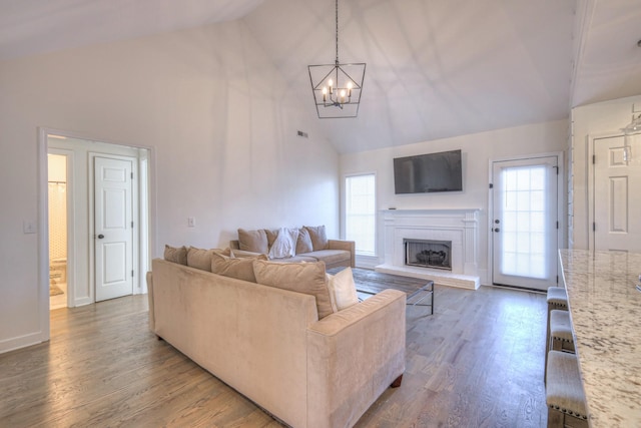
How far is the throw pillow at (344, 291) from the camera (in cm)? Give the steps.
Opposite edges: (339, 271), (348, 307)
Actual size ≈ 23.8 cm
Size in the image = √((348 - 339)² + (307 - 271)²) = 37 px
Focal length ≈ 290 px
Distance from the camera = focal length × actual size / size in the image = 290 × 23.8 / 37 = 186.5 cm
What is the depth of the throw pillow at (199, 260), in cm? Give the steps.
Opposite edges: (186, 257), (211, 261)
Actual size ≈ 20.8 cm
Size in the image = √((211 - 186)² + (261 - 257)²) = 25 px
Distance from the camera = focal length × actual size / size in the image = 290 × 20.8 / 25 = 241.3 cm
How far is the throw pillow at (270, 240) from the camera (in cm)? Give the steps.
Opposite edges: (269, 229), (269, 248)
Actual size ≈ 32.7 cm
Size in the image = 248 - 229 = 19 px
Distance from the camera = focal length × actual size / size in the image = 290 × 32.7 / 19 = 499.1 cm
